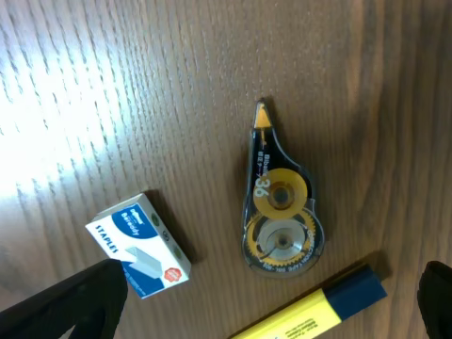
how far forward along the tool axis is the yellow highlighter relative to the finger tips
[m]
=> 0.058 meters
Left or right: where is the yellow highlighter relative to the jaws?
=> right
